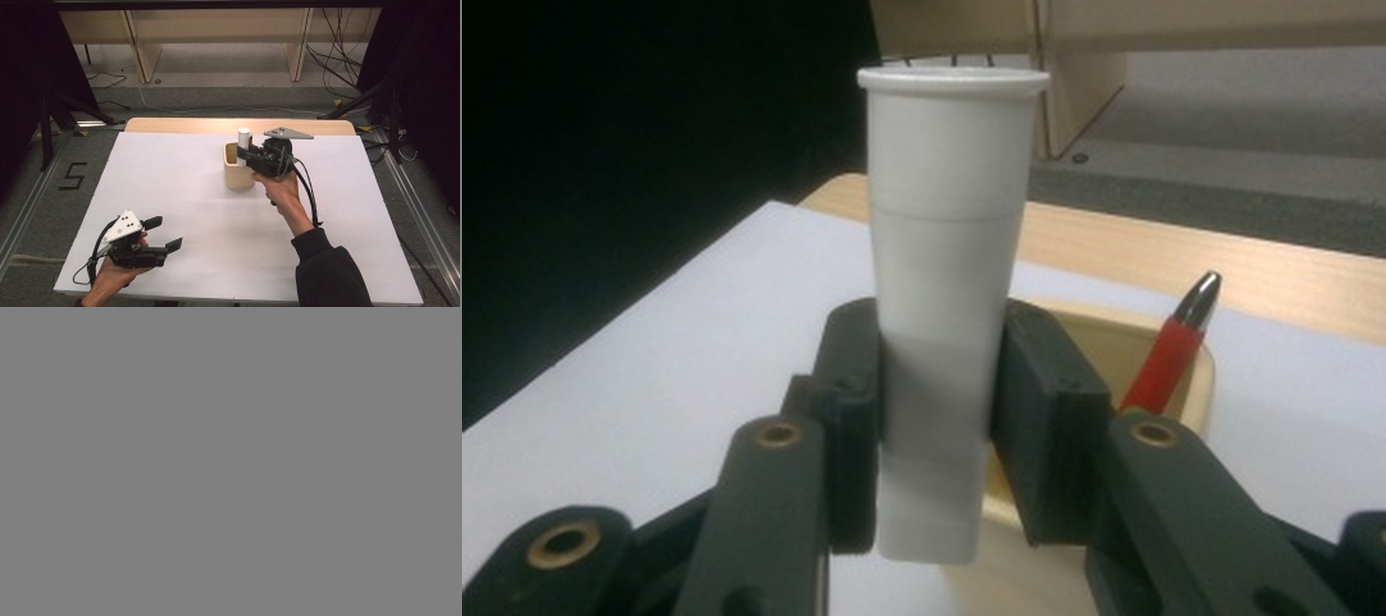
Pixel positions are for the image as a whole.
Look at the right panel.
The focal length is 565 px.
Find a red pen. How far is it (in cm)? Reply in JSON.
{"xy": [1169, 348], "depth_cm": 16.4}
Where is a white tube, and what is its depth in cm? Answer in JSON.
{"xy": [947, 306], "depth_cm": 8.2}
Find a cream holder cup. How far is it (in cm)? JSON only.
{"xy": [1108, 337], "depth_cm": 19.3}
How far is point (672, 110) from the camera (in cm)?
87.4
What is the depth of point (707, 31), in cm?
89.3
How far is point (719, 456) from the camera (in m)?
0.332
